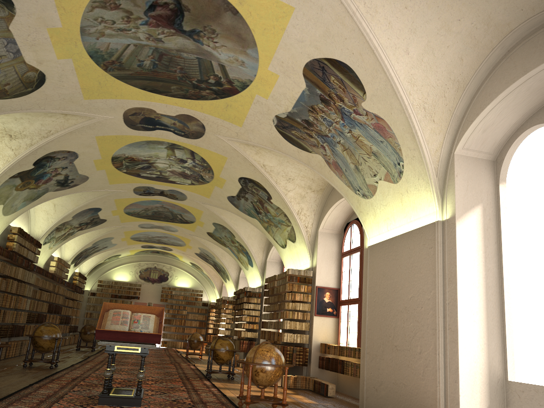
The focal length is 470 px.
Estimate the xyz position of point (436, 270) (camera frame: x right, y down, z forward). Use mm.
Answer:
(3138, 1079, 8960)

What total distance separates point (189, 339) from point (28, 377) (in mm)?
14648

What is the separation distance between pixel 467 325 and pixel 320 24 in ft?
19.6

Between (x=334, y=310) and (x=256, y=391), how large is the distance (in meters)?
3.98

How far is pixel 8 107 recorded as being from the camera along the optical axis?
11.5 metres

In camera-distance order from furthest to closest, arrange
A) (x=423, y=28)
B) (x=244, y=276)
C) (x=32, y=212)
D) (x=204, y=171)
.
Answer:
(x=244, y=276) → (x=32, y=212) → (x=204, y=171) → (x=423, y=28)

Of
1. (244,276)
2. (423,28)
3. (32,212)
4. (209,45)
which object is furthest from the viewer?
(244,276)

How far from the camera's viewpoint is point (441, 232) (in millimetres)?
9088

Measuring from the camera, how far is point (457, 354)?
8.18 metres

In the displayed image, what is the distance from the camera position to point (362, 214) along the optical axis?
39.9ft

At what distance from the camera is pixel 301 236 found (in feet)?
55.0

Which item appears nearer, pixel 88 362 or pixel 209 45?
pixel 209 45

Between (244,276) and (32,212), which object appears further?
(244,276)

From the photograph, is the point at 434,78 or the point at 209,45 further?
the point at 209,45

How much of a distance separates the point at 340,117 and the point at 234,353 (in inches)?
379

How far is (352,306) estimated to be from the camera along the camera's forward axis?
15.0 meters

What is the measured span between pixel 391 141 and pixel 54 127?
383 inches

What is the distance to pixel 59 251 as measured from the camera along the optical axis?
28599 mm

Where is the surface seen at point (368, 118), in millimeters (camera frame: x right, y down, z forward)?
(2017, -1981, 9853)

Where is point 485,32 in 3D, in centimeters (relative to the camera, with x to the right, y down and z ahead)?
(351, -298, 774)

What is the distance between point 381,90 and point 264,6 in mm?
2668

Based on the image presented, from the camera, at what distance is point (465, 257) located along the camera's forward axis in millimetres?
8627

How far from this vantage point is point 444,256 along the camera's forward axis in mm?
8936
